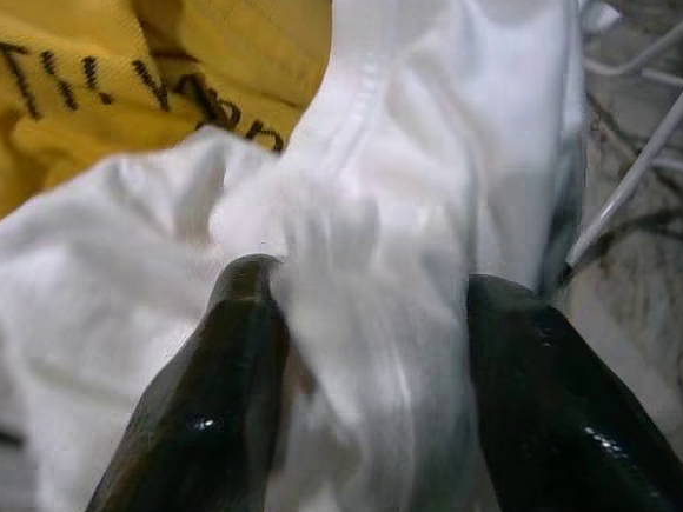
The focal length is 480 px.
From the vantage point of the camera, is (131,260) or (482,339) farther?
(131,260)

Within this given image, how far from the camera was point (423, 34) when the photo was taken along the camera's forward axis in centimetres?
13.8

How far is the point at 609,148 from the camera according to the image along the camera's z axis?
982 mm

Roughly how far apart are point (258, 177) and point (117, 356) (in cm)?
6.2

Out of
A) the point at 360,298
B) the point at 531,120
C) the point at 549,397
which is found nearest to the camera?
the point at 549,397

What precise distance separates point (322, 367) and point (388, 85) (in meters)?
0.093

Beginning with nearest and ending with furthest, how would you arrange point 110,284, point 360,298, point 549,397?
point 549,397, point 360,298, point 110,284

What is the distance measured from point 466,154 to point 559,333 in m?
0.064

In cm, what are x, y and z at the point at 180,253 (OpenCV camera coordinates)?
(-3.9, -0.1, 11.6)

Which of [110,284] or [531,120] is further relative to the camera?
[531,120]

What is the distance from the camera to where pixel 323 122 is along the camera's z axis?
5.49 inches

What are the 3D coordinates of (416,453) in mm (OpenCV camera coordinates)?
(11, 30, 73)

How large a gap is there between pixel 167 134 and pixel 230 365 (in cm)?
10.8

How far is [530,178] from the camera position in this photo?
0.122 m

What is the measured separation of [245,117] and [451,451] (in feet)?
0.390

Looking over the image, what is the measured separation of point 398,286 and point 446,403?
0.87 inches

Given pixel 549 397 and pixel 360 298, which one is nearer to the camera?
pixel 549 397

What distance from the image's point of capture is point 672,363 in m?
0.818

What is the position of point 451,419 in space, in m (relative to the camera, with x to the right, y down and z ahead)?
(0.017, 0.025, 0.074)

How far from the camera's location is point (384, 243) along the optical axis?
103 mm

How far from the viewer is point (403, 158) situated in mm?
125

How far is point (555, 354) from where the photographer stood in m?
0.067

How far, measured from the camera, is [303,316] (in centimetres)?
7.9
